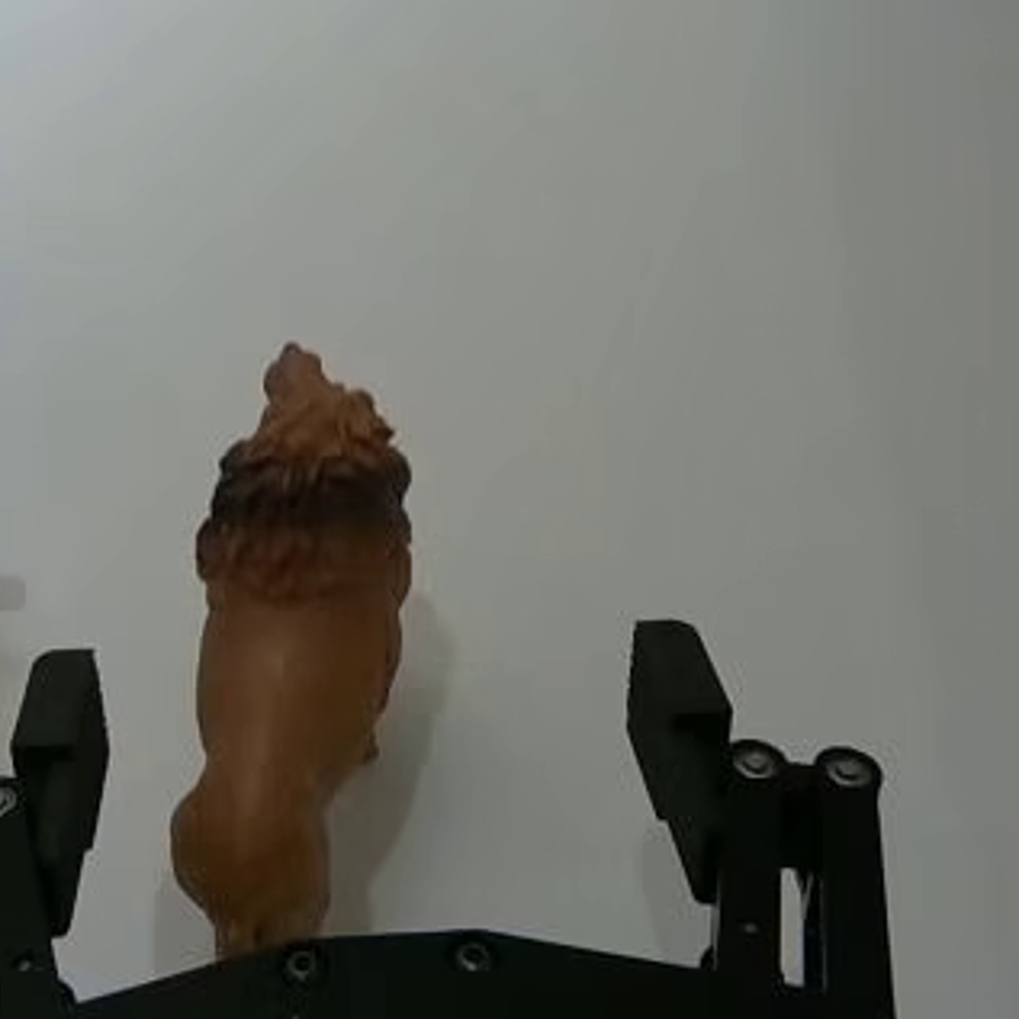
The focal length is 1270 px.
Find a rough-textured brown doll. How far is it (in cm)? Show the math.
Position in the image: (303, 538)
Edge pixels: (204, 646), (396, 663)
Apparent size = sqrt((396 - 204)**2 + (663 - 646)**2) = 193 px
Physical size ~ 3.0 cm
Distance from the camera = focal length * physical size / apparent size = 1270 * 3.0 / 193 = 19.7 cm
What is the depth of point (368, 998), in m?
0.107
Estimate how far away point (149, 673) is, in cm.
24.2
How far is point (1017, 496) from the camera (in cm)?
27.1
